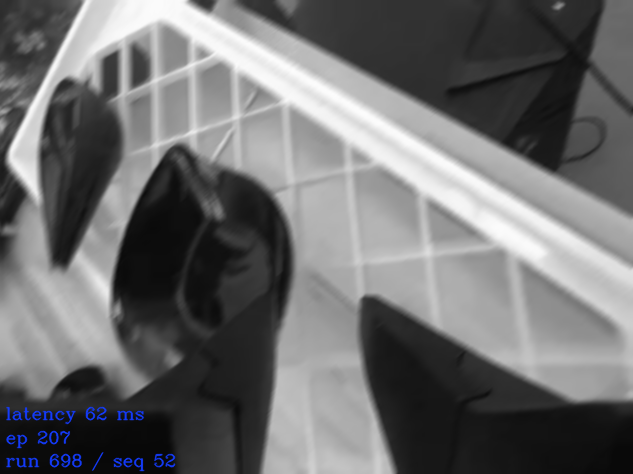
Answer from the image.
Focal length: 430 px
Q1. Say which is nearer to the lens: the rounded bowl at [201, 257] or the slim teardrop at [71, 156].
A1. rounded bowl

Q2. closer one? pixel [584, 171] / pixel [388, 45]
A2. pixel [388, 45]

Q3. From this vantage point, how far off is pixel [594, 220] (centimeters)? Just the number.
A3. 25.2

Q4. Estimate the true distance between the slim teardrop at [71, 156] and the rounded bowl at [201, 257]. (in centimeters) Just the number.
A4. 9.2

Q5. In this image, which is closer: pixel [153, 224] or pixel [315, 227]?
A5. pixel [153, 224]

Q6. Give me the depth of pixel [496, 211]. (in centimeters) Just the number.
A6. 13.5

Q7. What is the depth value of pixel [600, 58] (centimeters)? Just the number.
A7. 98.1

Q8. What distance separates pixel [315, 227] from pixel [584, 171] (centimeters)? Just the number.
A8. 84.6

